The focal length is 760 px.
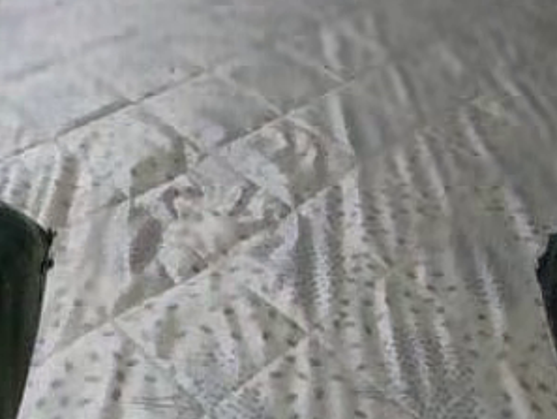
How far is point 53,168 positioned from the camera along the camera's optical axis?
1.995 feet

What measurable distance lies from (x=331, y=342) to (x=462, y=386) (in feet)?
0.299

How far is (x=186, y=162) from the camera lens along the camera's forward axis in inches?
25.20

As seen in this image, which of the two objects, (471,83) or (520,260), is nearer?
(520,260)

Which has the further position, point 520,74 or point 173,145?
point 520,74

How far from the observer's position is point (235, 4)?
857 mm

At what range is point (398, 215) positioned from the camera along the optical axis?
2.092 ft

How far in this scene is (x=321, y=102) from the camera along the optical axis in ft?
2.436

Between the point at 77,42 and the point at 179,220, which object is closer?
the point at 179,220

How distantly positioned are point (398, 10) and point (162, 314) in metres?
0.550

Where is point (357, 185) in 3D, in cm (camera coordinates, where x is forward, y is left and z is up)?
(65.8, -6.7, 2.0)

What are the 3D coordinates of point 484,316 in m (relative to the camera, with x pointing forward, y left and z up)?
(0.570, -0.150, -0.079)

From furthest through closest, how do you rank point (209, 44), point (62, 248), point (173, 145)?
point (209, 44) → point (173, 145) → point (62, 248)

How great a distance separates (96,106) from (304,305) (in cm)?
27.5

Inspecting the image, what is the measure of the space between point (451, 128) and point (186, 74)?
0.855ft

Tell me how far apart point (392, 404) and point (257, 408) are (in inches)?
3.50

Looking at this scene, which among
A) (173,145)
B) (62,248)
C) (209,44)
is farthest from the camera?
(209,44)

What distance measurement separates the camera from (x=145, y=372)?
0.480 m

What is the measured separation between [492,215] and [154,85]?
326 mm

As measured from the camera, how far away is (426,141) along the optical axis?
72.4cm

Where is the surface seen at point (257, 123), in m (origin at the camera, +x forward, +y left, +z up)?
(0.698, 0.019, 0.078)

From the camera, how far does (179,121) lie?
680 millimetres

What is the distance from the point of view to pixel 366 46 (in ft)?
2.750
